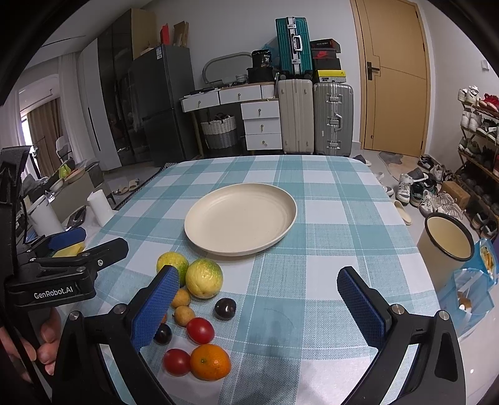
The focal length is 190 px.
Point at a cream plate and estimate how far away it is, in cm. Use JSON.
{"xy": [240, 216], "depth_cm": 36.1}
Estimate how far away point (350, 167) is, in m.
0.512
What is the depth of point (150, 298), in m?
0.074
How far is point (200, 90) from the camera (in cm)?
172.3
